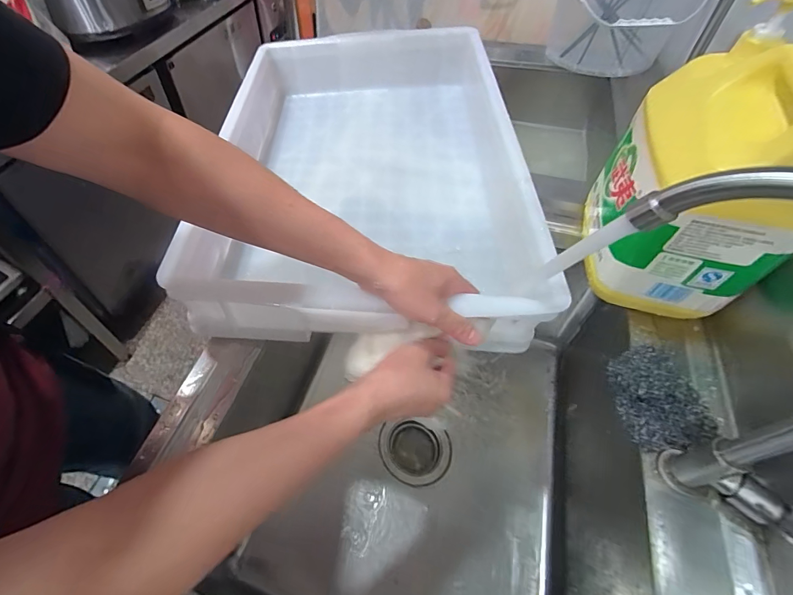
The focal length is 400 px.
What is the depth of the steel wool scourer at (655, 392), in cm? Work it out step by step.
Edge pixels: (624, 351), (685, 451)
True size ≈ 12.0 cm
Apparent size = √((685 − 624)² + (451 − 351)²) = 117 px
Depth = focal length × true size ÷ apparent size = 400 × 12.0 ÷ 117 = 41.0 cm
